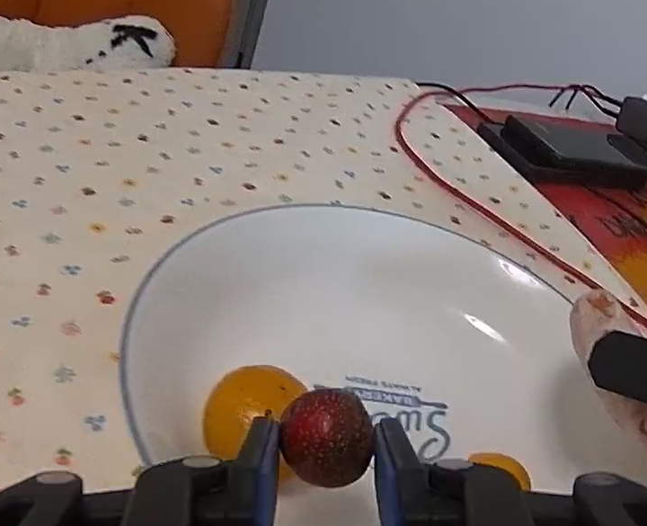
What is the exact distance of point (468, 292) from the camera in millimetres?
305

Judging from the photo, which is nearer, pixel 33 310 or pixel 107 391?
pixel 107 391

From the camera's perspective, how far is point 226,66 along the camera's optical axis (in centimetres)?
185.0

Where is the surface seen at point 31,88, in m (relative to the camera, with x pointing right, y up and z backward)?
(-0.197, 0.118, -0.411)

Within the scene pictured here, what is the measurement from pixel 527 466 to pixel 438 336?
7.2cm

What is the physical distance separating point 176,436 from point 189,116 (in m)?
0.281

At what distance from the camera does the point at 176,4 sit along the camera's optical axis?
2.138 ft

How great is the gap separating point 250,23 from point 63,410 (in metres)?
1.743

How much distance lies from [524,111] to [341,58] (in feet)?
2.946

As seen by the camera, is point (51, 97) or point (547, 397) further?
point (51, 97)

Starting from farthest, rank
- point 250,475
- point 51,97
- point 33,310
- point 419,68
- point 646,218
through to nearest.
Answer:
point 419,68, point 646,218, point 51,97, point 33,310, point 250,475

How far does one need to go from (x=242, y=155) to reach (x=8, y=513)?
1.099 feet

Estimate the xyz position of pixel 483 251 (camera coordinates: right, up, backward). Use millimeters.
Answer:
(75, 6, -309)

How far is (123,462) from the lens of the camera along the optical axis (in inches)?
8.33

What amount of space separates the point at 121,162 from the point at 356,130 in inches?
7.07

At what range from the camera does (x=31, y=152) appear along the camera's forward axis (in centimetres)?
34.8

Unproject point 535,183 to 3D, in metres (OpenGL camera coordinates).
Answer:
(0.163, 0.061, -0.497)

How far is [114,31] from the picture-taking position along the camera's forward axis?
0.631m

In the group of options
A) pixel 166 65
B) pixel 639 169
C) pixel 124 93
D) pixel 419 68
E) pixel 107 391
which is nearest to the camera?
pixel 107 391

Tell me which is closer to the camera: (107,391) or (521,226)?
(107,391)

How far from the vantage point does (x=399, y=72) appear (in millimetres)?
1341

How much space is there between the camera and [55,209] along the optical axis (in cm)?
31.3

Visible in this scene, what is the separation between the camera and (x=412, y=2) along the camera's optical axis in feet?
4.202
